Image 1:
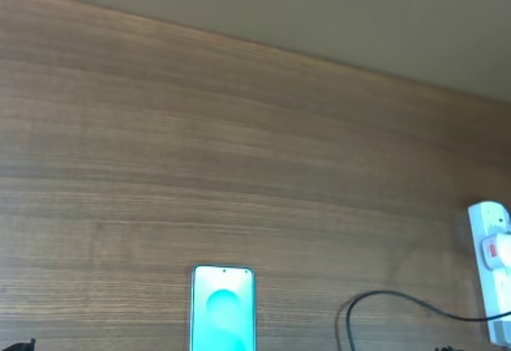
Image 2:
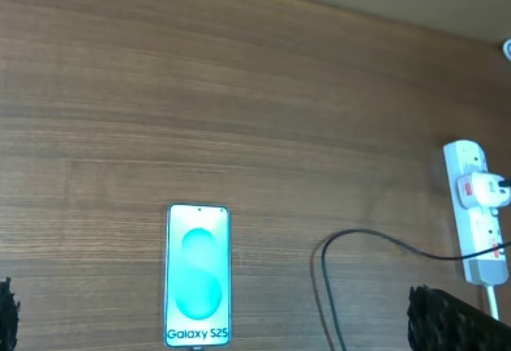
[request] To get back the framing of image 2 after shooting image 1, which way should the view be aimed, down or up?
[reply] Down
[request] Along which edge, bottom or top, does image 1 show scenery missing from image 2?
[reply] Top
